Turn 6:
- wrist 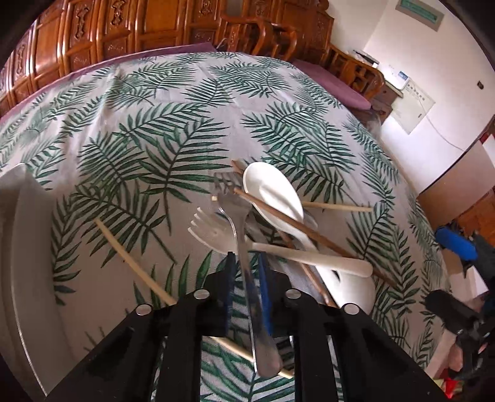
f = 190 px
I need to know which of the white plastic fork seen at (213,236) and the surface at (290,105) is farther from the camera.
surface at (290,105)

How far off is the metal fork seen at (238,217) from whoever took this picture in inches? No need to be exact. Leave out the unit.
6

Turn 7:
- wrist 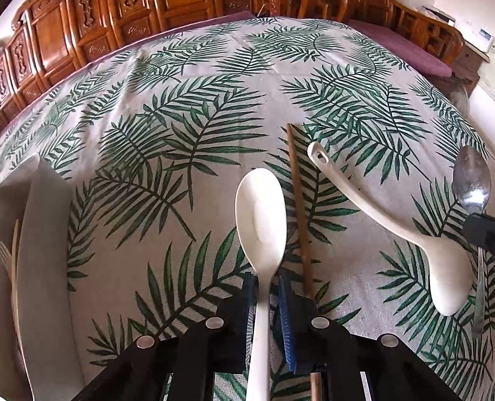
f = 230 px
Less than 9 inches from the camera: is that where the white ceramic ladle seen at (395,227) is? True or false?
True

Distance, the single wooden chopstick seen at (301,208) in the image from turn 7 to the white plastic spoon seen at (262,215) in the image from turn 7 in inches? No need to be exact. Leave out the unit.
1

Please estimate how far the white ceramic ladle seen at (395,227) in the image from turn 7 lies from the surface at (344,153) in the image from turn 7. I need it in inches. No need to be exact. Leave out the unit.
3

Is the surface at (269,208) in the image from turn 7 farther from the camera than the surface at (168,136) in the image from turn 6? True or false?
False

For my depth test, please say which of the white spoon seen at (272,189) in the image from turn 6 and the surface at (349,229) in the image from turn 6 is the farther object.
surface at (349,229) in the image from turn 6

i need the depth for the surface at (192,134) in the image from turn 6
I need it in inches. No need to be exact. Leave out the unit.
8

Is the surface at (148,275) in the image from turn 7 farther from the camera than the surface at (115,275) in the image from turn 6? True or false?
True

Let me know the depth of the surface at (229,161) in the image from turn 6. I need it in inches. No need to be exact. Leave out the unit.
7

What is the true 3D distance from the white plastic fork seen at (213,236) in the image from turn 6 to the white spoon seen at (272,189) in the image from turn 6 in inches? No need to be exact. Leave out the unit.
2

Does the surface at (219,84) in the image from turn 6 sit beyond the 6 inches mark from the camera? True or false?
True

